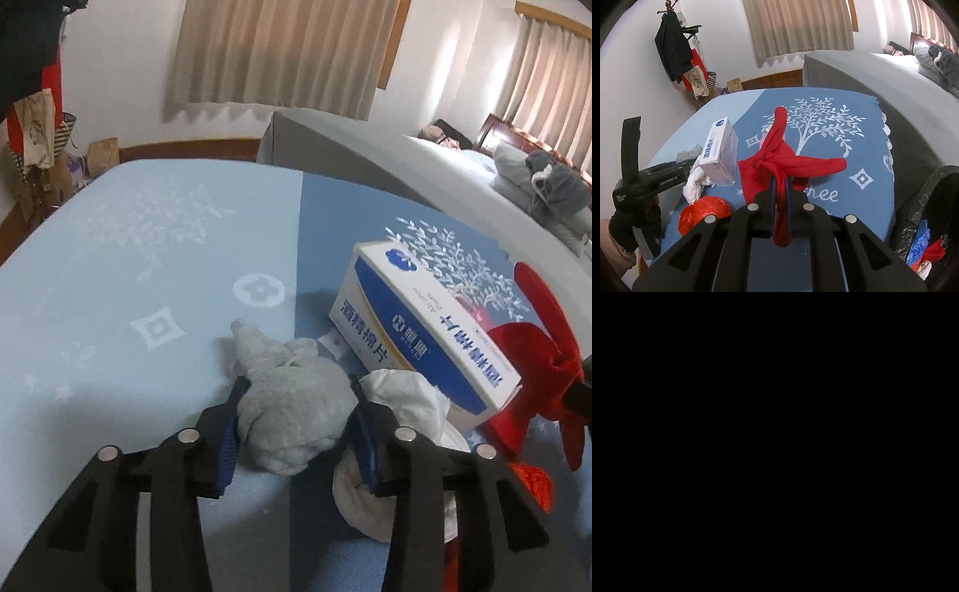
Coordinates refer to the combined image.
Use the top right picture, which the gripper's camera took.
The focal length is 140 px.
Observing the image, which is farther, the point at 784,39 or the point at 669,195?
the point at 784,39

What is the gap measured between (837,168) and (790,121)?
15.1 centimetres

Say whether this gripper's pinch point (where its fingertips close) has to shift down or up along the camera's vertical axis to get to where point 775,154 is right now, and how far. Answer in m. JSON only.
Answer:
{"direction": "up", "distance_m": 0.029}

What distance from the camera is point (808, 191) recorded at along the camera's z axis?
159mm

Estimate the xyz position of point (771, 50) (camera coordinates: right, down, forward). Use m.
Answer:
(-0.119, -1.332, 1.566)

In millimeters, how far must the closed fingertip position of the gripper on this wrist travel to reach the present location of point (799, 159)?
31

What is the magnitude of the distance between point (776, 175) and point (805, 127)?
149mm

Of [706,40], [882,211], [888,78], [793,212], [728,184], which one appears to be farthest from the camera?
[706,40]

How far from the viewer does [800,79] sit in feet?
6.297

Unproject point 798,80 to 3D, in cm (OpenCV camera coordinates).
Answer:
(26.5, -101.1, 191.7)

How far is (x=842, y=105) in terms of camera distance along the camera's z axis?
0.908 feet

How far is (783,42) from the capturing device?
58.86 inches

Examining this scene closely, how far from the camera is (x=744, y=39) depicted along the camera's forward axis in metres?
1.436

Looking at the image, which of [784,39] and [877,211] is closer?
[877,211]

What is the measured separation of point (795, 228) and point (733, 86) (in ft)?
6.979

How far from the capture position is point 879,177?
0.144m

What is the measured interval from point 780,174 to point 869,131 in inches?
7.27

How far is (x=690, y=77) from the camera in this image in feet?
3.310

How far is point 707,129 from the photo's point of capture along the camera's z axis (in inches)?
12.70

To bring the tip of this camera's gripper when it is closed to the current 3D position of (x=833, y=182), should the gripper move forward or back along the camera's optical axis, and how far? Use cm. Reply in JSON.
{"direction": "forward", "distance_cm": 2.9}

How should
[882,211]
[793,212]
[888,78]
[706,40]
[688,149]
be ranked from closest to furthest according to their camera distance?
[793,212]
[882,211]
[688,149]
[888,78]
[706,40]

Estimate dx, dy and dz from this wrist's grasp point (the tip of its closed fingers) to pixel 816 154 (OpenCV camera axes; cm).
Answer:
(5.2, -2.6, 6.7)

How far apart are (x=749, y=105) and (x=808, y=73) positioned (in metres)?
1.294

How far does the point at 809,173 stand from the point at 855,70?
0.792 meters

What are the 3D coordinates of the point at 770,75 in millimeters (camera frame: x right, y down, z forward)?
(-153, -1083, 1871)

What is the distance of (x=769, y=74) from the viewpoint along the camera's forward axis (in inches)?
74.16

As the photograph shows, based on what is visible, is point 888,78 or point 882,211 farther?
point 888,78
